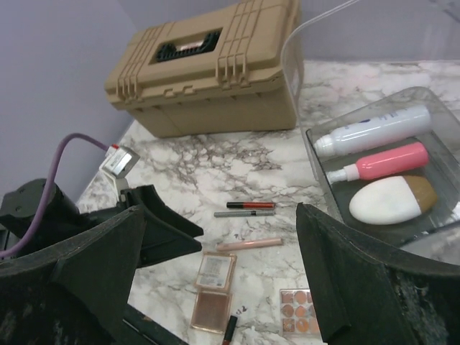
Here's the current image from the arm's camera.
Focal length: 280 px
Looking at this photo, what's the depth of the white tube? In metres, please.
0.389
left or right of the gripper, the white tube?
right
